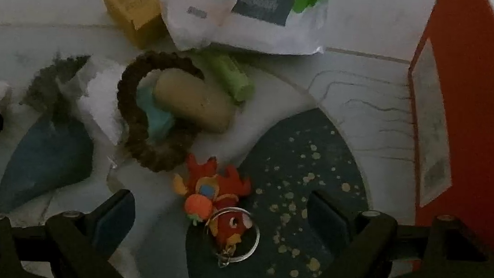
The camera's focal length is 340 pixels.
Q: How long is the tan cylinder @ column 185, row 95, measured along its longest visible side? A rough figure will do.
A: 49 millimetres
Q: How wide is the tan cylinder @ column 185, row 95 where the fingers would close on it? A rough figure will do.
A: 25 millimetres
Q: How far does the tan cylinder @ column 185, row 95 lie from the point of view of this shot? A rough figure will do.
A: 194 millimetres
